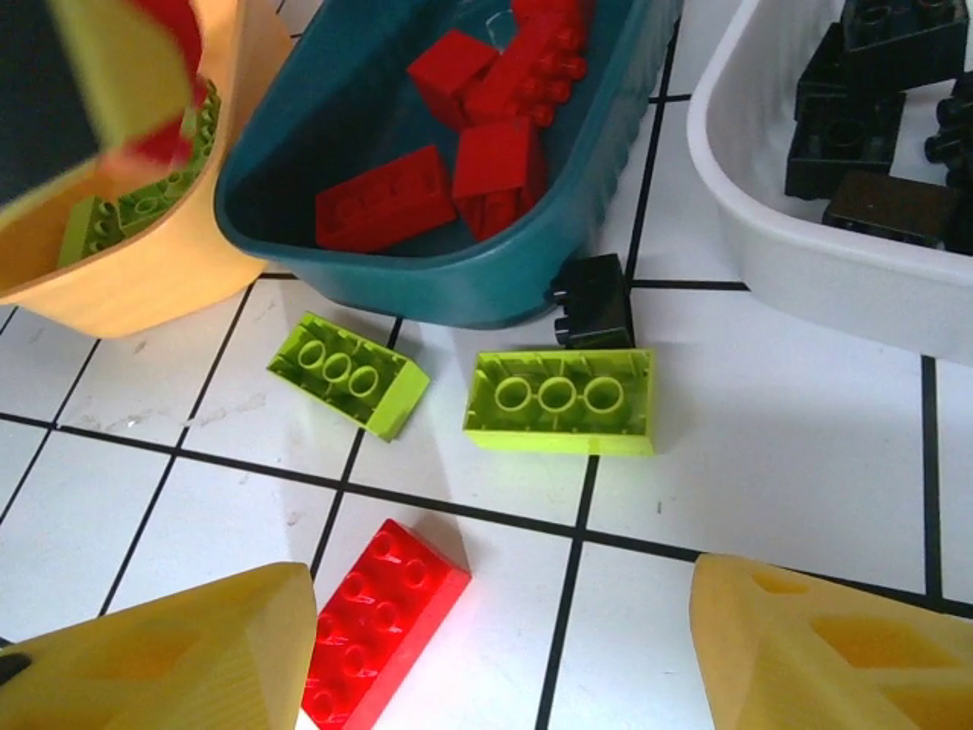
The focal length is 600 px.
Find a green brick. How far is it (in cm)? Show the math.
Pixel: (558, 402)
Edge pixels: (469, 403), (651, 403)
Apparent size = 651 - 469 = 182 px
True size ≈ 6.3 cm
Distance = focal length × true size / apparent size = 600 × 6.3 / 182 = 20.8 cm
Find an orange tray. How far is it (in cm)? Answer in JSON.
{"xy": [174, 269], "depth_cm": 28.0}
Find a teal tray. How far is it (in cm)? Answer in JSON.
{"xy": [342, 110], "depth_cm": 30.2}
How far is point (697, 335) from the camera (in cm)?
21.9
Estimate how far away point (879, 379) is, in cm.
19.1
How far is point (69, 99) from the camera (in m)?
0.112
